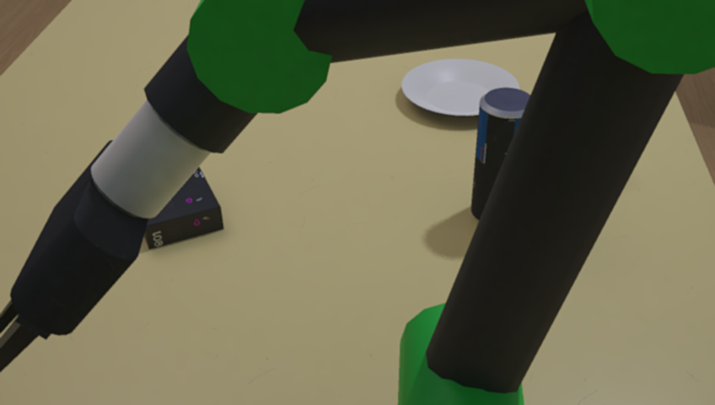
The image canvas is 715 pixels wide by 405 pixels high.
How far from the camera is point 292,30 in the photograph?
38.4cm

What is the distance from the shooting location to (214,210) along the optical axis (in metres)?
0.82

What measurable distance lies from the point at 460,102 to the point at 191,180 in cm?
35.9

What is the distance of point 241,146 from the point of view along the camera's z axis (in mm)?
963

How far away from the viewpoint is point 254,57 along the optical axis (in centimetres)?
39.3

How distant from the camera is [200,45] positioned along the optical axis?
0.39m

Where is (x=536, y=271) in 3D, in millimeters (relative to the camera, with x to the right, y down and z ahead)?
(80, 31, 372)

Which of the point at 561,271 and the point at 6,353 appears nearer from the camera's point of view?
the point at 561,271

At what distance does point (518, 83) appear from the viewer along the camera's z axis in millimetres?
1033

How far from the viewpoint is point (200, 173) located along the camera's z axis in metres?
0.87

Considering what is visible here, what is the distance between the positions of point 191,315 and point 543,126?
0.47m

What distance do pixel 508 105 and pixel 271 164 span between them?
293 mm

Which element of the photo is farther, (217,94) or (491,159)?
(491,159)

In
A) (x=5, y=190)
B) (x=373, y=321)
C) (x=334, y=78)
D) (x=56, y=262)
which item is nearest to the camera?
(x=56, y=262)

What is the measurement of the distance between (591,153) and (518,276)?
71 millimetres

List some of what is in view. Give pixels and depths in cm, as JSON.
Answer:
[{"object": "plate", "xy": [454, 85], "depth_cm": 106.4}]

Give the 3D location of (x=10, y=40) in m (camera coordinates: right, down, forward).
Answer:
(-1.394, -0.649, 3.342)

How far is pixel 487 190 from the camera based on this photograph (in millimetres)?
807
